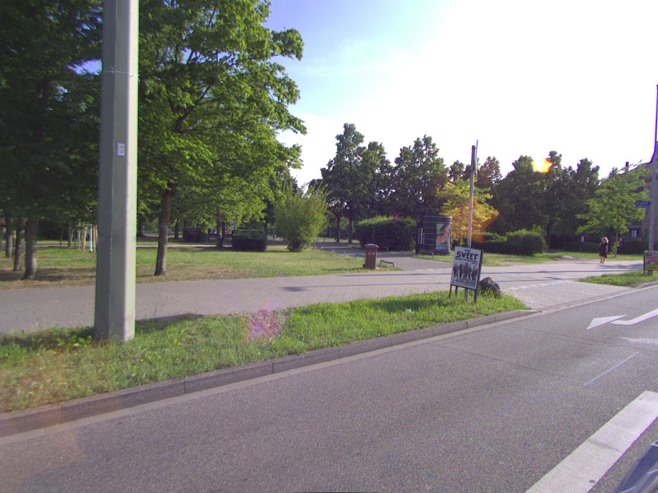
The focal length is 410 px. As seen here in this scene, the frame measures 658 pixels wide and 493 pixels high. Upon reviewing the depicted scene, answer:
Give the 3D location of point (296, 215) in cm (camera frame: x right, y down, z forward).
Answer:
(-226, -210, 2831)

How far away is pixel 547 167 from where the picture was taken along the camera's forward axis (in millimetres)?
54891

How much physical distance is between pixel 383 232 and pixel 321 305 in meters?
25.0

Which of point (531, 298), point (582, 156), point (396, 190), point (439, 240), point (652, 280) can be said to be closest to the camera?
point (531, 298)

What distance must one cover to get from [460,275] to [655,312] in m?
4.33

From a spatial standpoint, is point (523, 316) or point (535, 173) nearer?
point (523, 316)

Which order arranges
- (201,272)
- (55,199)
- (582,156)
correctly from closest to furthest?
(55,199)
(201,272)
(582,156)

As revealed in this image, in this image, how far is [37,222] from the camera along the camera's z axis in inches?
378

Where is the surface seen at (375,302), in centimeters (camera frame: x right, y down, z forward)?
(91, 105, 799)

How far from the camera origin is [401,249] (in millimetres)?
32480

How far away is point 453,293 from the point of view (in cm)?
975

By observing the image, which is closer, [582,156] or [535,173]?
[535,173]

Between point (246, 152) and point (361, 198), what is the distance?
35.9 metres

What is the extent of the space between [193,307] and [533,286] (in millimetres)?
10043

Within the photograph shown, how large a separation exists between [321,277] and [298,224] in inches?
647

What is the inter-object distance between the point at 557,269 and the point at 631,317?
11.2 m

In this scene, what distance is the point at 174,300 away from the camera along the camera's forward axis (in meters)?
7.64

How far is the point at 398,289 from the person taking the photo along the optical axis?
10.2 metres

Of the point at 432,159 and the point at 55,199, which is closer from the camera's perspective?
the point at 55,199

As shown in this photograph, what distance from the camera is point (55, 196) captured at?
929 cm

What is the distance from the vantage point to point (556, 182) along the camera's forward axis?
54.5 m

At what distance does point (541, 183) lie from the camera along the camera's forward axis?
51145mm

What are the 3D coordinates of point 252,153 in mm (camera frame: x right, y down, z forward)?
(-2231, -2630, 11939)
